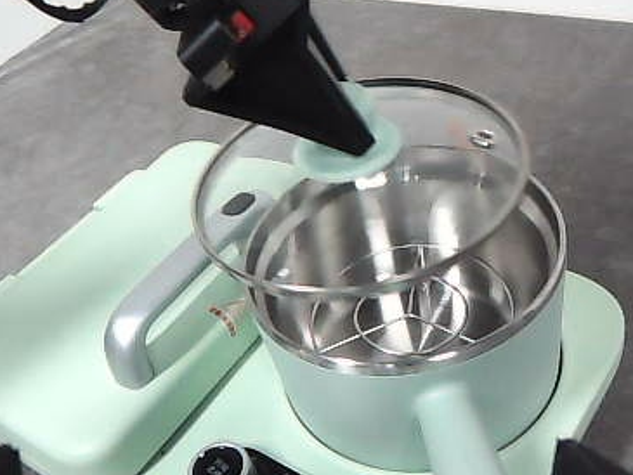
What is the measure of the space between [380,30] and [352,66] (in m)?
0.071

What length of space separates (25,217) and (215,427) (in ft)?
1.250

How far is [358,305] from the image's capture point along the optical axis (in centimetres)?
37.2

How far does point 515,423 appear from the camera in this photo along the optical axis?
0.378 metres

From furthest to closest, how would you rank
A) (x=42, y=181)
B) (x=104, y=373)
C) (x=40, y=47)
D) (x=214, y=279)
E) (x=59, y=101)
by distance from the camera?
(x=40, y=47)
(x=59, y=101)
(x=42, y=181)
(x=214, y=279)
(x=104, y=373)

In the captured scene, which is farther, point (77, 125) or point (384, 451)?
point (77, 125)

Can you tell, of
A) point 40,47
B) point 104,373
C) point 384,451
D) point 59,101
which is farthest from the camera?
point 40,47

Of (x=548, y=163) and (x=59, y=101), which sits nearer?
(x=548, y=163)

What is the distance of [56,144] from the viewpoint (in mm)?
807

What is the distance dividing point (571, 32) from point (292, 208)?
481mm

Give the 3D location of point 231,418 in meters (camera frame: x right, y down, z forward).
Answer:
(-0.048, 0.102, 0.432)

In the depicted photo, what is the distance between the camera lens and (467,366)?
0.334 meters

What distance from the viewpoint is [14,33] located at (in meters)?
1.353

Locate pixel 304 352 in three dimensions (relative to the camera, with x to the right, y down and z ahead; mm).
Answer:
(-5, 52, 351)

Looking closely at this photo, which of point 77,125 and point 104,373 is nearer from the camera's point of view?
point 104,373

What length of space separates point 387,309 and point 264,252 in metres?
0.067

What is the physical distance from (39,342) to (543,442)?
0.954 ft

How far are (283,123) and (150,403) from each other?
16.9 centimetres

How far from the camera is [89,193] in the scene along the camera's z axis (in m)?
0.730

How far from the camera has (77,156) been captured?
2.561ft

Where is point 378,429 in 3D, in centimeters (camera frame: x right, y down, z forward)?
(2.9, 9.0, 36.3)

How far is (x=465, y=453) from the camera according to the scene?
31.5cm

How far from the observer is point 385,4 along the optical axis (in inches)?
34.88
